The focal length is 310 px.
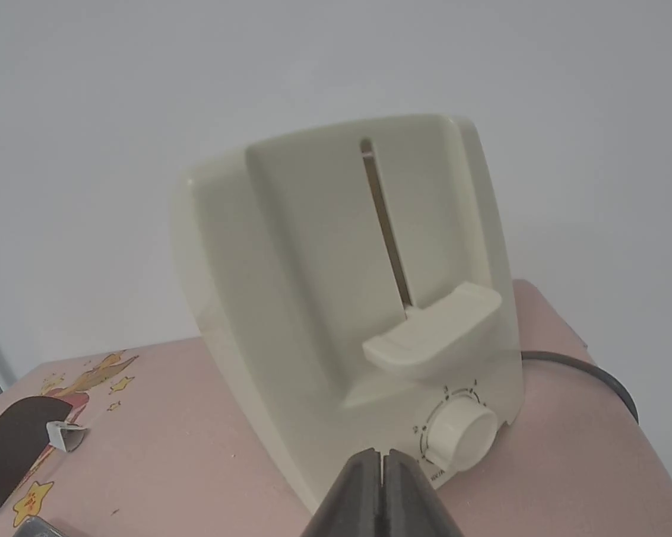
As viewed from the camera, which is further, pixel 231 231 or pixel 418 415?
pixel 418 415

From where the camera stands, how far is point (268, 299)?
81 millimetres

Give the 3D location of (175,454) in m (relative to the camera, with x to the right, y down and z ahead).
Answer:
(-0.127, 0.137, 0.201)

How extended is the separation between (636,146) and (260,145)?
37.7 cm

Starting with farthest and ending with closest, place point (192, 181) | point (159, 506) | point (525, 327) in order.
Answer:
point (525, 327)
point (159, 506)
point (192, 181)

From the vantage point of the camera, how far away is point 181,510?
14.9 centimetres

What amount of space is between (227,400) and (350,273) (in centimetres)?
21.9

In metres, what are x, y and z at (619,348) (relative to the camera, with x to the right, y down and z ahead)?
(0.361, 0.097, 0.286)

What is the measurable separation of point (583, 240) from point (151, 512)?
0.452 meters

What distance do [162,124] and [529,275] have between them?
18.43 inches

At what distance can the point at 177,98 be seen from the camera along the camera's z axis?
1.081 feet

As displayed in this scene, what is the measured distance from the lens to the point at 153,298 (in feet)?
1.426

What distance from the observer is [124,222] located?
1.332 ft

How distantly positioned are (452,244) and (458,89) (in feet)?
0.787

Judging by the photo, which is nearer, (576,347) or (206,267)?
(206,267)

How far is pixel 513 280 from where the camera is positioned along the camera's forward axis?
1.006ft

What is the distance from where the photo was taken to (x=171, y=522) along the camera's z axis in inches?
5.52

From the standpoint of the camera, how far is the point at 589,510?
76 millimetres

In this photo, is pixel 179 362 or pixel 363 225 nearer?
pixel 363 225

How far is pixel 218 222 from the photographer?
0.075 m

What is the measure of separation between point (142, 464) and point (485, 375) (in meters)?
0.257

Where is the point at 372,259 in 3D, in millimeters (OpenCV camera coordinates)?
(11, -3, 97)

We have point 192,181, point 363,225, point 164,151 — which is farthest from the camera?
point 164,151
